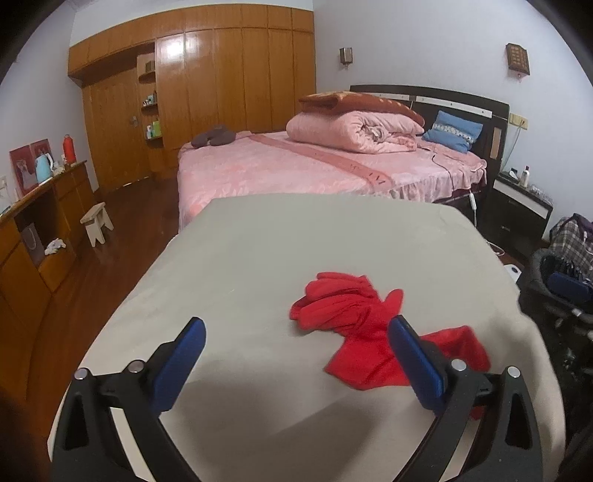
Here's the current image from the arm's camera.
Prompt: Estimate depth: the spot at pixel (117, 271). (Unit: centimetres) A rough figure will do. Digits only.
Response: 112

Prompt: Given the grey-covered table at (282, 245) and the spot at pixel (266, 144), return the one closer to the camera.
Response: grey-covered table at (282, 245)

Prompt: Depth of the spot at pixel (139, 121) from the viewer, in centimetres? A rough figure will do. Digits only.
Response: 227

